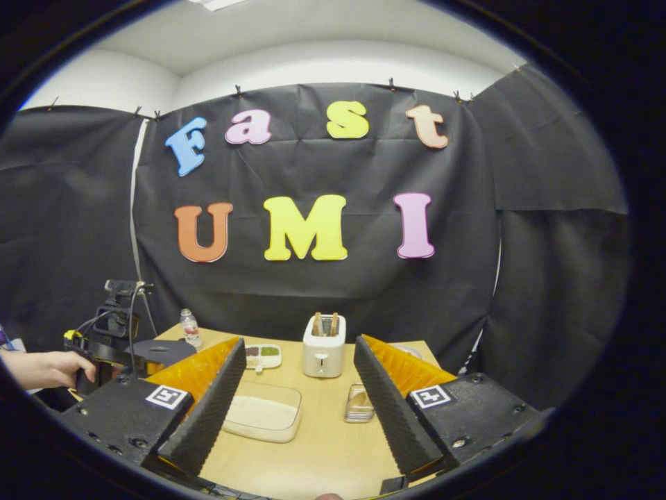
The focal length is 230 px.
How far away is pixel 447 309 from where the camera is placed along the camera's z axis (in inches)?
36.06

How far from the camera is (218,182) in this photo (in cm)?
91.2

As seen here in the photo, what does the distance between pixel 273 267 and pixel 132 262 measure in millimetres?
701

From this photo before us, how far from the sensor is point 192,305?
0.90 m

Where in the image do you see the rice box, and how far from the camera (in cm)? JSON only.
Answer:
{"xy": [264, 417], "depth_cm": 38.8}

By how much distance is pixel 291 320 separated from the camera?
3.058 feet

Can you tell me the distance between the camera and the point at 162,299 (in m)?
0.91

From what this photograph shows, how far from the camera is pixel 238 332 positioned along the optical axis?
0.93 metres

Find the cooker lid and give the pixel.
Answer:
[162, 351]

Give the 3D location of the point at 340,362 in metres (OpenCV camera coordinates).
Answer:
(0.036, 0.375, 0.592)

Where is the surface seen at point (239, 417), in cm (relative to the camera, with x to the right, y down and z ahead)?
(-20.6, 47.5, 36.9)

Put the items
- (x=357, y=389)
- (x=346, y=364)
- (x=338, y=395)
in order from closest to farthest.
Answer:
(x=357, y=389), (x=338, y=395), (x=346, y=364)

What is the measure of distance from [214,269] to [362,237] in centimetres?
68.6

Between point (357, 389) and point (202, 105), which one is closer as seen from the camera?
point (357, 389)

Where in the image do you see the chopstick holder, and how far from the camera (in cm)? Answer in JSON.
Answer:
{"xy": [359, 406], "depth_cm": 38.5}

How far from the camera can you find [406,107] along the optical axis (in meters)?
0.90

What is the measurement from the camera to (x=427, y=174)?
0.91 m

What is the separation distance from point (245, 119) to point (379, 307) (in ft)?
4.01

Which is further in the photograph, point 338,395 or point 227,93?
point 227,93

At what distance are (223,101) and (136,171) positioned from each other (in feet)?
2.19
